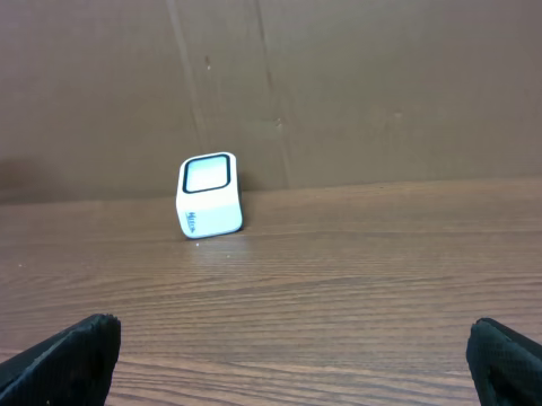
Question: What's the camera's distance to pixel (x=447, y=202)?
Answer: 531mm

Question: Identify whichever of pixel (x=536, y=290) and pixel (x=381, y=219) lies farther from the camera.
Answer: pixel (x=381, y=219)

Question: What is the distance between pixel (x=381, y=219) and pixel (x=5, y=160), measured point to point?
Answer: 820mm

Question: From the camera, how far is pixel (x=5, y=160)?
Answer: 842mm

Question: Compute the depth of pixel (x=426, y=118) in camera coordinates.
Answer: 572mm

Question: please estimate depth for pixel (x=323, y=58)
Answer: 572mm

